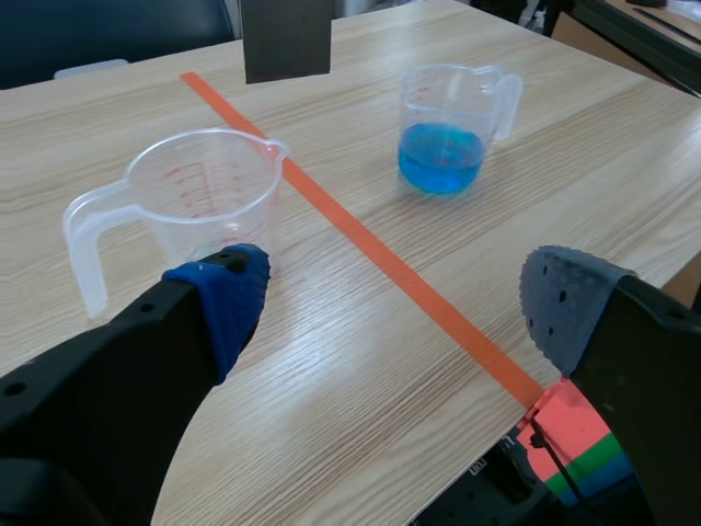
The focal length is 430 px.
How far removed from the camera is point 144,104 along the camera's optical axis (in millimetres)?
480

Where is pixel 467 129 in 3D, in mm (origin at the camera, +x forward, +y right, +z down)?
(346, 91, -114)

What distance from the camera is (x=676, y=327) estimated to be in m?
0.073

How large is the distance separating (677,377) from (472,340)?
225 millimetres

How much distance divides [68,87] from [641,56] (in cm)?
89.0

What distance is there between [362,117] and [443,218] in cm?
18.1

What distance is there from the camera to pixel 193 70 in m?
0.544

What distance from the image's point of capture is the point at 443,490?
230 millimetres

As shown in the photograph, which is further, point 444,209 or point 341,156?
point 341,156

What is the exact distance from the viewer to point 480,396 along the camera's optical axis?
267mm

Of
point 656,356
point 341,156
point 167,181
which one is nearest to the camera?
point 656,356

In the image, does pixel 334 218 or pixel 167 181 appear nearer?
pixel 167 181

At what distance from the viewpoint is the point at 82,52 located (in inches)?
23.92

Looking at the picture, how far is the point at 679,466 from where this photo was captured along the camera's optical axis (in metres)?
0.073

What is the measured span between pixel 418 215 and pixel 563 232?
12.7 cm

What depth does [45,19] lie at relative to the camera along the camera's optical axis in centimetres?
57.0

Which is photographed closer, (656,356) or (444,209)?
(656,356)

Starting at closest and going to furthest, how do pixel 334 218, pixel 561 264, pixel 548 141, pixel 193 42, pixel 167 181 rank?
pixel 561 264 → pixel 167 181 → pixel 334 218 → pixel 548 141 → pixel 193 42

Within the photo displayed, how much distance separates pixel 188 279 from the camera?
3.72 inches

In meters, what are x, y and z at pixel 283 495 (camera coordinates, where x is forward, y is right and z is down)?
(0.223, -0.037, 0.118)

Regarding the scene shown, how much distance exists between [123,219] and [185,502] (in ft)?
0.510

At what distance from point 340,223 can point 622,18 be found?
791 mm

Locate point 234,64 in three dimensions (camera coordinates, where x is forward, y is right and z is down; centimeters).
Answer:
(56.3, -15.7, -27.2)
